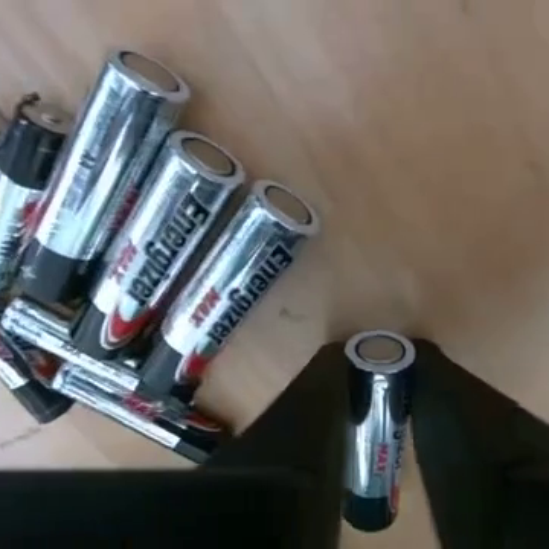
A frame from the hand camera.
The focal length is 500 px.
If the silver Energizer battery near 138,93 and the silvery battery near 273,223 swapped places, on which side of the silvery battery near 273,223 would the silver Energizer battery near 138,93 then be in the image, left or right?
Right.

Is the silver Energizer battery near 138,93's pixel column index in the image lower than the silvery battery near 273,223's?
Yes.

